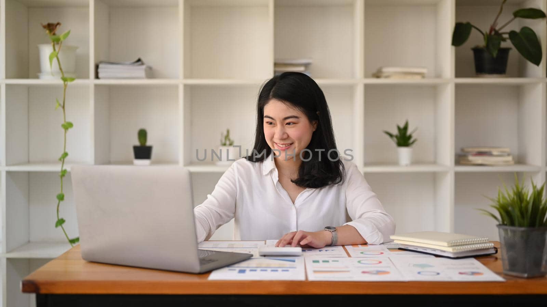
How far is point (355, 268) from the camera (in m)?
1.175
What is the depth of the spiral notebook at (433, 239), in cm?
135.8
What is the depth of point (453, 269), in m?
1.171
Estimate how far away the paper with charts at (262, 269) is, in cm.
117.1
